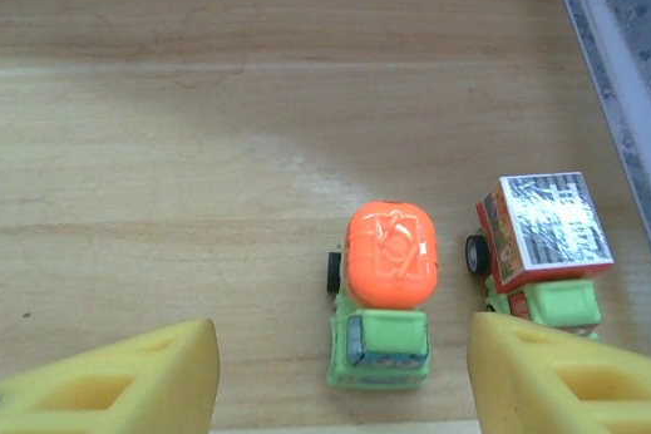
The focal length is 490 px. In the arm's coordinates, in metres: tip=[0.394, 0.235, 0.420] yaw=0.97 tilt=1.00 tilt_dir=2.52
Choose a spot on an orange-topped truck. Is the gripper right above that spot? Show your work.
Orange-topped truck: at (385, 285)
Going straight down, the gripper lands at: (337, 377)
Offset right in the image: about 0.012 m
Offset up in the image: about 0.019 m
Image right, in the arm's axes = (cos(yaw), sin(yaw)) = (cos(0.97), sin(0.97)) = (0.565, 0.825)
Image up, in the arm's axes = (-sin(yaw), cos(yaw)) = (-0.825, 0.565)
Move = offset right * image right + offset up * image up = 0.012 * (0.565, 0.825) + 0.019 * (-0.825, 0.565) = (-0.009, 0.021) m
Target = tip + move = (0.394, 0.235) + (-0.009, 0.021) = (0.385, 0.256) m
Length of the move = sqrt((-0.009)^2 + 0.021^2) = 0.023 m
Lined up (within 0.02 m)? 0.023 >= 0.02, so no
